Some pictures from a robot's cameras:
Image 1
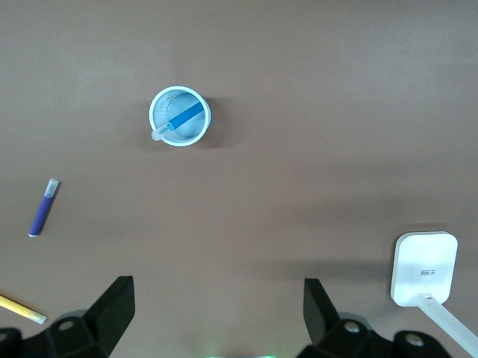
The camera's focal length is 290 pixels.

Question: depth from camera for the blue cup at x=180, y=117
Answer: Somewhere near 469 millimeters.

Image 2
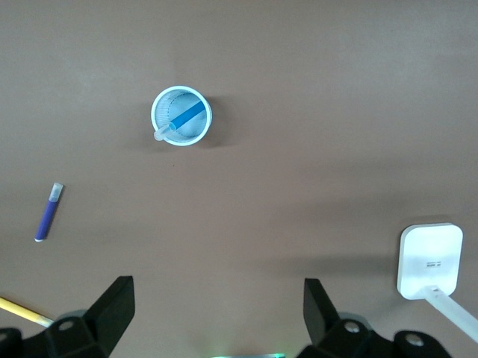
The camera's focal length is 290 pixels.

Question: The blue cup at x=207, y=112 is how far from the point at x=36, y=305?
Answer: Just about 580 millimeters.

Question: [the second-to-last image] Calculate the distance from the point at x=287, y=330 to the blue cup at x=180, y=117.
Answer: My estimate is 517 millimeters.

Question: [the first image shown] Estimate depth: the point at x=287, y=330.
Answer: That's 645 millimeters.

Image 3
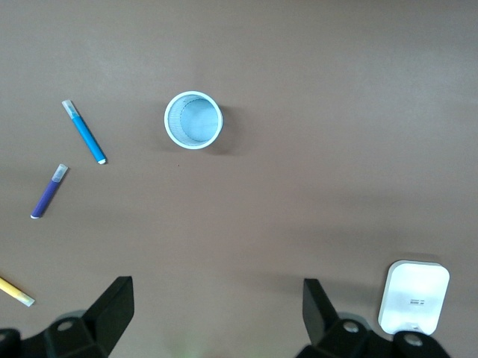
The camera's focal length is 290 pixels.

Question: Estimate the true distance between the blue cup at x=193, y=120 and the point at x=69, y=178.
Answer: Roughly 280 millimeters in a straight line.

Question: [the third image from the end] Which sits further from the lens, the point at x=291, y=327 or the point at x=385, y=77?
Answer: That would be the point at x=291, y=327.

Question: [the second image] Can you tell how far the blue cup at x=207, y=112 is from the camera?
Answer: It's about 448 millimeters away.

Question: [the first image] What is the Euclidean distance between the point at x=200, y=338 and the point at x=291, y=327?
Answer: About 207 millimeters.

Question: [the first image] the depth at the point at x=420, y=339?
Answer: Around 94 millimeters.

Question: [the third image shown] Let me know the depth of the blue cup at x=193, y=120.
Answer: 545 millimeters or so.

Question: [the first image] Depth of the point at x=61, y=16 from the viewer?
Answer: 491 millimeters or so.

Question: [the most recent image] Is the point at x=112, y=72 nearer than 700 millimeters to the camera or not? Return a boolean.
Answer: True

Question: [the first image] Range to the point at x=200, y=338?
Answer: That's 649 millimeters.

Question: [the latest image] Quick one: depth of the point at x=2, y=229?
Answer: 606 millimeters.

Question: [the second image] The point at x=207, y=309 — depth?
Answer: That's 632 millimeters.

